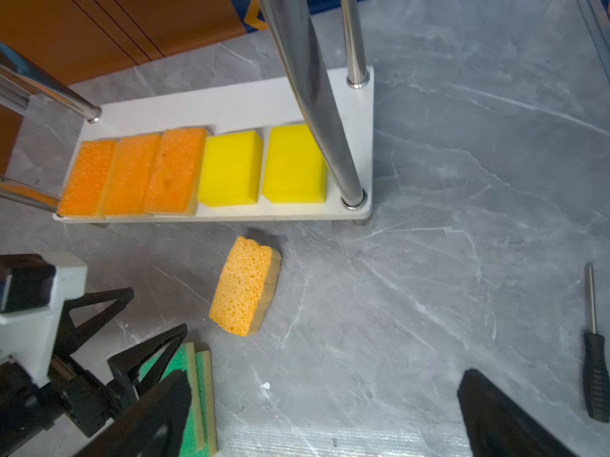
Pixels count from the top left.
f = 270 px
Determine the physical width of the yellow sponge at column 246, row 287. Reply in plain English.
Around 7.6 cm across.
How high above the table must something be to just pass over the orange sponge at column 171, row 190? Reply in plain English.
Its top is 8.6 cm up.
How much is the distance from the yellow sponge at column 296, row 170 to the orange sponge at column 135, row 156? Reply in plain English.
Close to 25.7 cm.
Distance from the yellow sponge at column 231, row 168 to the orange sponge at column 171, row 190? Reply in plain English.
9.1 cm or so.
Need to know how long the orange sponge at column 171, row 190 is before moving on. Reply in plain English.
Looks like 11.7 cm.
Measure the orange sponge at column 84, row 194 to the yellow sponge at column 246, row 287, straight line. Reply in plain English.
It's about 27.9 cm.
